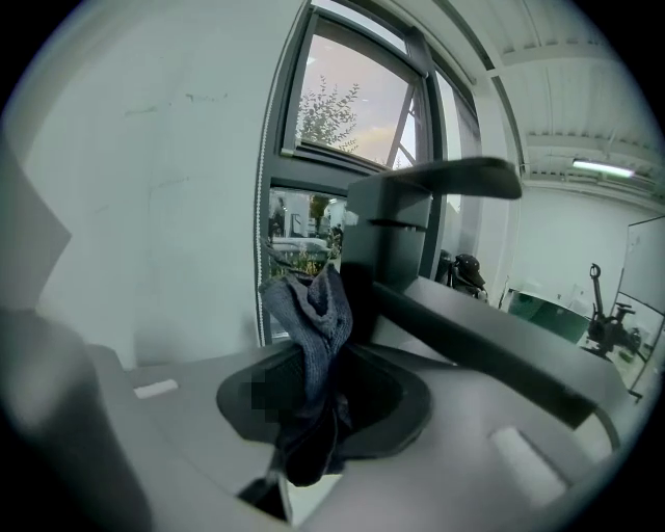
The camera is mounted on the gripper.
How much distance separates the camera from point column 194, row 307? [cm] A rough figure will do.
Measured from the camera, point column 194, row 307 is 12 centimeters away.
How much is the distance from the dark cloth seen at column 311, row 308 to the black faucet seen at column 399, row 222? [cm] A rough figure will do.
In the real scene, the dark cloth seen at column 311, row 308 and the black faucet seen at column 399, row 222 are separated by 8 centimeters, point to point.
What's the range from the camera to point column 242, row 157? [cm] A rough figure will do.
Point column 242, row 157 is at a depth of 11 centimeters.
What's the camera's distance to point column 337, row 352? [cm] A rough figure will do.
The photo places point column 337, row 352 at a depth of 9 centimeters.
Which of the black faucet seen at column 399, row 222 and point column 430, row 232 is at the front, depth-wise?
Between the black faucet seen at column 399, row 222 and point column 430, row 232, the one that comes first in depth is the black faucet seen at column 399, row 222.
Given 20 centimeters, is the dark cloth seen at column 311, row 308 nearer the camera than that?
yes
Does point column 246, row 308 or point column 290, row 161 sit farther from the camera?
Between point column 246, row 308 and point column 290, row 161, the one lying at greater depth is point column 290, row 161.
